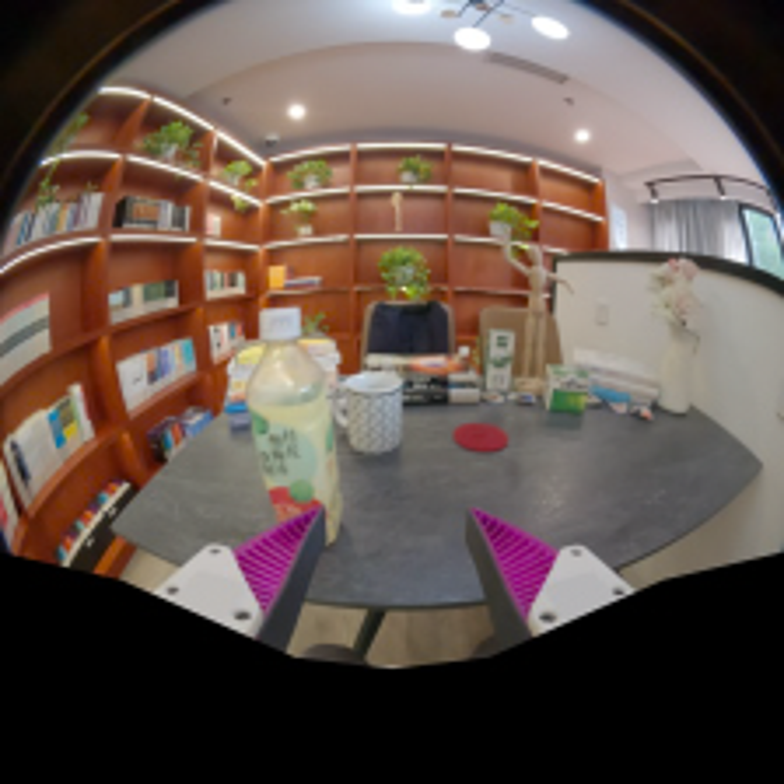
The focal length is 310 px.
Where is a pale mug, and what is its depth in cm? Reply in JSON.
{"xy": [372, 411], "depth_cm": 39.6}
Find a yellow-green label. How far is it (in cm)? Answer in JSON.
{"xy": [295, 418], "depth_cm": 20.3}
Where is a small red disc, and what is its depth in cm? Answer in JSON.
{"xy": [481, 435], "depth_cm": 46.0}
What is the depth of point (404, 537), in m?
0.275
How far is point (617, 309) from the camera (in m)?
0.894
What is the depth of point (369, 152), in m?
2.067
